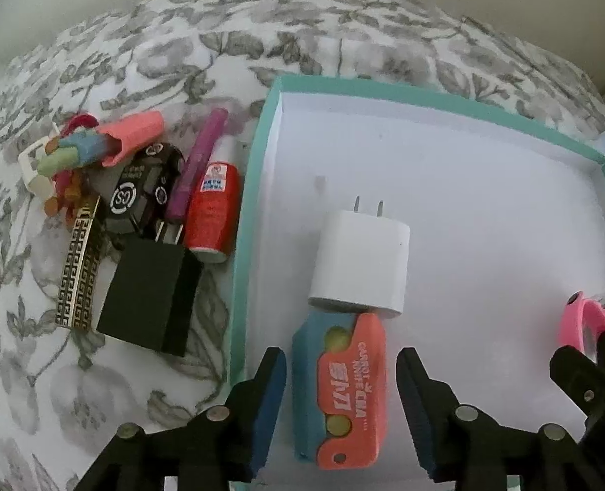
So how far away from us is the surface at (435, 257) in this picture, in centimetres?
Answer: Looks like 16.0 cm.
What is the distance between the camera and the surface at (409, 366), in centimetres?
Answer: Approximately 9.9 cm.
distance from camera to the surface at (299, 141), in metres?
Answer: 0.188 m or so.
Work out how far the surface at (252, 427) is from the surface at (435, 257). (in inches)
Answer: It's about 5.2 in.
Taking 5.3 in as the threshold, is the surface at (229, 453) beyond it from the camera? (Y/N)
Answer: N
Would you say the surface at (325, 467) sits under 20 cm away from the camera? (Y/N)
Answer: Y
